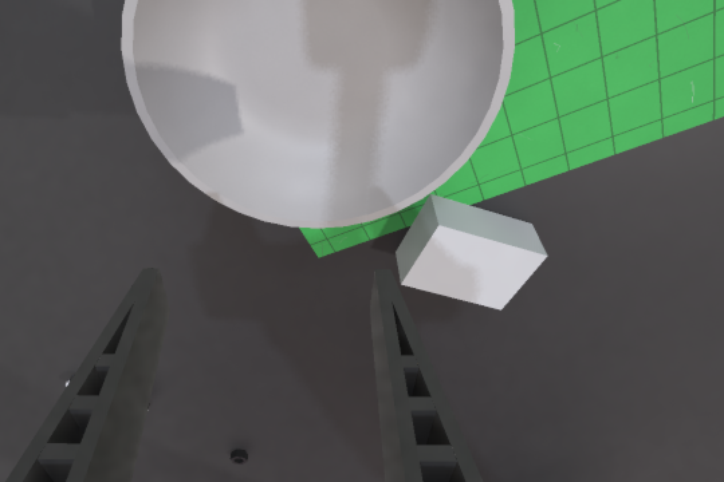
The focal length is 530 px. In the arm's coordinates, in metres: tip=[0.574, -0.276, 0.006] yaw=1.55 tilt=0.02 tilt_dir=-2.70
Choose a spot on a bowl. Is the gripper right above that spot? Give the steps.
Bowl: pixel (318, 98)
Where the gripper would land: (284, 135)
Error right in the picture ~ 0.011 m
Error up in the picture ~ 0.013 m
Picture right, in the arm's axes = (cos(yaw), sin(yaw)) = (cos(1.55), sin(1.55)) = (0.021, 1.000)
Picture up, in the arm's axes = (-sin(yaw), cos(yaw)) = (-1.000, 0.021)
Move = error right * picture right + error up * picture up = 0.011 * (0.021, 1.000) + 0.013 * (-1.000, 0.021) = (-0.013, 0.011) m
Target = tip + move = (0.574, -0.276) + (-0.013, 0.011) = (0.561, -0.265) m
Distance to move = sqrt((-0.013)**2 + 0.011**2) = 0.017 m
Lined up (within 0.02 m)? 0.017 < 0.02, so yes
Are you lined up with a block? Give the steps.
Block: pixel (468, 253)
Where the gripper would land: (284, 135)
Error right in the picture ~ 0.067 m
Error up in the picture ~ -0.041 m
Picture right, in the arm's axes = (cos(yaw), sin(yaw)) = (cos(1.55), sin(1.55)) = (0.021, 1.000)
Picture up, in the arm's axes = (-sin(yaw), cos(yaw)) = (-1.000, 0.021)
Move = error right * picture right + error up * picture up = 0.067 * (0.021, 1.000) + (-0.041) * (-1.000, 0.021) = (0.042, 0.066) m
Target = tip + move = (0.574, -0.276) + (0.042, 0.066) = (0.616, -0.210) m
Distance to move = sqrt(0.042**2 + 0.066**2) = 0.078 m
Lined up (within 0.02 m)? 0.078 >= 0.02, so no
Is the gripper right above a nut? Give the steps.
Nut: pixel (239, 457)
Where the gripper would land: (284, 135)
Error right in the picture ~ -0.035 m
Error up in the picture ~ -0.227 m
Picture right, in the arm's axes = (cos(yaw), sin(yaw)) = (cos(1.55), sin(1.55)) = (0.021, 1.000)
Picture up, in the arm's axes = (-sin(yaw), cos(yaw)) = (-1.000, 0.021)
Move = error right * picture right + error up * picture up = -0.035 * (0.021, 1.000) + (-0.227) * (-1.000, 0.021) = (0.226, -0.040) m
Target = tip + move = (0.574, -0.276) + (0.226, -0.040) = (0.800, -0.316) m
Distance to move = sqrt(0.226**2 + (-0.040)**2) = 0.230 m
Lined up (within 0.02 m)? 0.230 >= 0.02, so no
